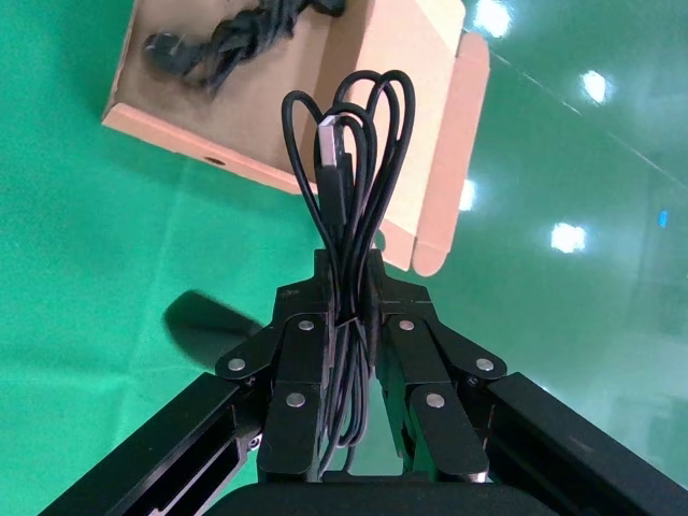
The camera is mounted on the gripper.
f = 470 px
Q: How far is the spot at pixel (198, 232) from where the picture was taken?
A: It's 15.3 inches away.
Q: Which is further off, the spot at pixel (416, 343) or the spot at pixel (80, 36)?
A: The spot at pixel (80, 36).
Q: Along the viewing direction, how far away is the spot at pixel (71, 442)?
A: Looks like 13.4 inches.
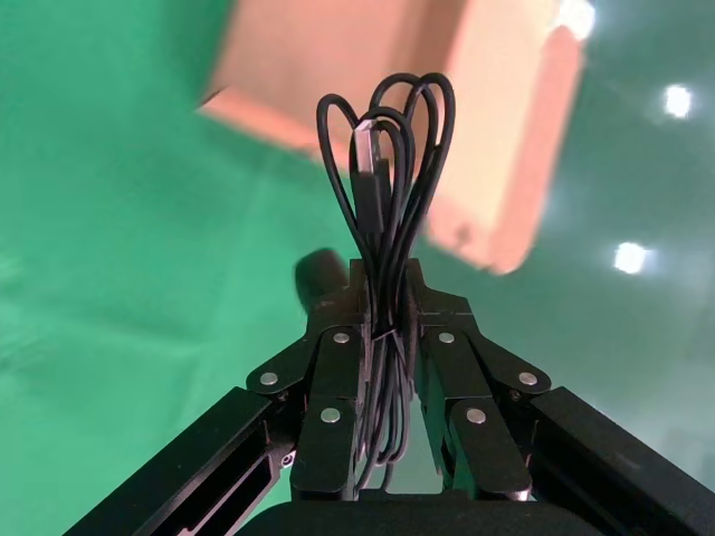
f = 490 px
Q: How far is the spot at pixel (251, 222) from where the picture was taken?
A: It's 15.3 inches away.
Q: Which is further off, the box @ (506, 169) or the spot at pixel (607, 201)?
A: The spot at pixel (607, 201).
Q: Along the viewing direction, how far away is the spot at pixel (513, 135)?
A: Looks like 19.9 inches.
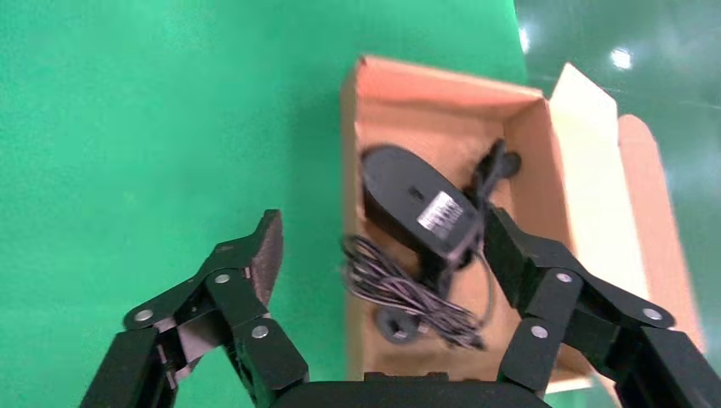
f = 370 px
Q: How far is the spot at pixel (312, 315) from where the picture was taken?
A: It's 10.2 inches away.
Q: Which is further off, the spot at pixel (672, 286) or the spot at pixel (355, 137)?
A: The spot at pixel (672, 286).
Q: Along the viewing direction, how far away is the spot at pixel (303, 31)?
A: Looks like 12.4 inches.
